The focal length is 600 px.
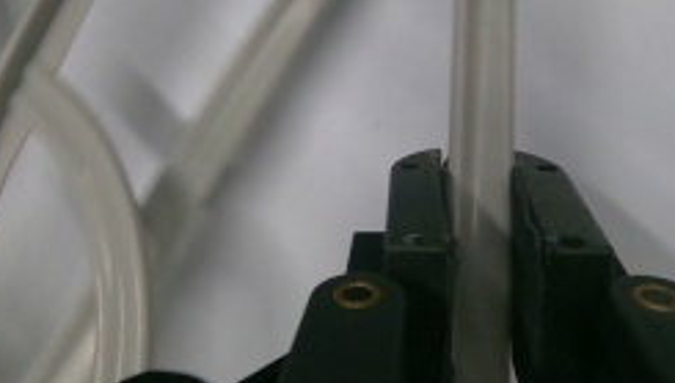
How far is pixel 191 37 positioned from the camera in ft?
0.508

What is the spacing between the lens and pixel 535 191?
0.085 m

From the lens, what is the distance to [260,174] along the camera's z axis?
142 millimetres

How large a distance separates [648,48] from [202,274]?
117 millimetres

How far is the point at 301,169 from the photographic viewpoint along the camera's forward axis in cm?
14.1

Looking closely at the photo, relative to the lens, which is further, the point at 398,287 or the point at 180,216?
the point at 180,216

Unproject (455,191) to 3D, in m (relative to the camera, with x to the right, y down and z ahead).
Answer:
(0.019, 0.000, 0.094)

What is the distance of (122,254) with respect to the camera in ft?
0.377

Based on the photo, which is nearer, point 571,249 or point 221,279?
point 571,249

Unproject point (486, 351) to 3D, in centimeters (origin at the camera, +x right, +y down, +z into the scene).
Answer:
(2.1, 2.2, 8.4)

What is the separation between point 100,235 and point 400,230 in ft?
0.213

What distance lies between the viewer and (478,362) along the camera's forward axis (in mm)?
83

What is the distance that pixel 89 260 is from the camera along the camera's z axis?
0.125 meters

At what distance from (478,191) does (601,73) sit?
6.6cm

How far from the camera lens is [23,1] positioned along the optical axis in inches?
6.41

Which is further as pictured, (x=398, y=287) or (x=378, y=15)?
(x=378, y=15)

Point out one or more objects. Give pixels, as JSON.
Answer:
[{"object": "hanger bar", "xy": [480, 31]}]

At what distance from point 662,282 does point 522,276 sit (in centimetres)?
1.9
